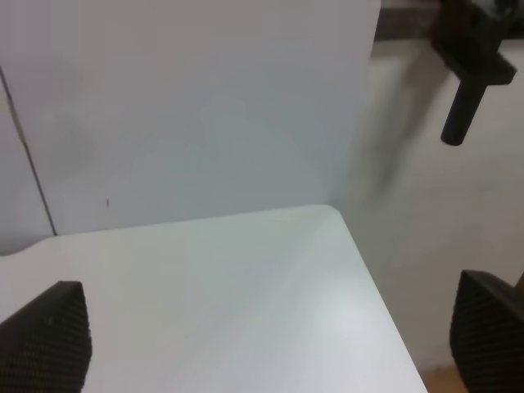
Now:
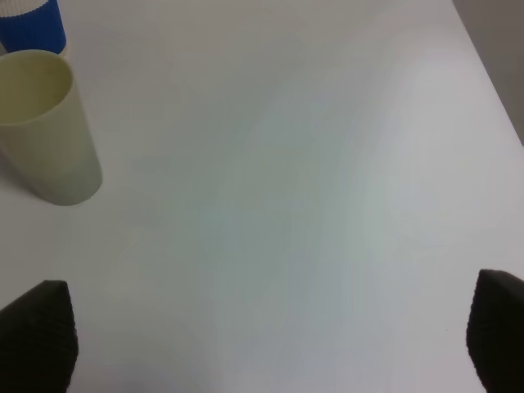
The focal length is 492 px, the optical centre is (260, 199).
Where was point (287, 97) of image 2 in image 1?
[203, 364]
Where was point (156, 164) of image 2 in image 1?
out of view
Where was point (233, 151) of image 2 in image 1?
out of view
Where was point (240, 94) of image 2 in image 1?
[155, 367]
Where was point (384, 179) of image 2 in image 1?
out of view
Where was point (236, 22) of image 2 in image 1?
[151, 276]
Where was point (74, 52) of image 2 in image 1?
out of view
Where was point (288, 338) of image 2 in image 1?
out of view
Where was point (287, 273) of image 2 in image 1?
out of view
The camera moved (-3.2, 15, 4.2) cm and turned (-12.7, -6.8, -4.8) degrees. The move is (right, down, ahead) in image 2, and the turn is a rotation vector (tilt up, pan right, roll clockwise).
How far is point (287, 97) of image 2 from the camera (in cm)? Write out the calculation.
Same point in image 1: (203, 364)
Lens distortion: small
With the camera's turn undone = (203, 364) rotated by (12.7, 6.8, 4.8) degrees = (255, 246)
Shift in y = 246 - 97 = 149 px
Pixels from centre = 246 - 199 = 47 px
Depth = (focal length * move down - pixels from centre * move ahead) / shift = (492 * 15 - 47 * 4.2) / 149 = (7380 - 197.4) / 149 = 7182.6 / 149 = 48.2 cm
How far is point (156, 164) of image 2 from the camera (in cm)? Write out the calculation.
Same point in image 1: out of view, so can't triangulate
Depth by eye: about 42.9 cm
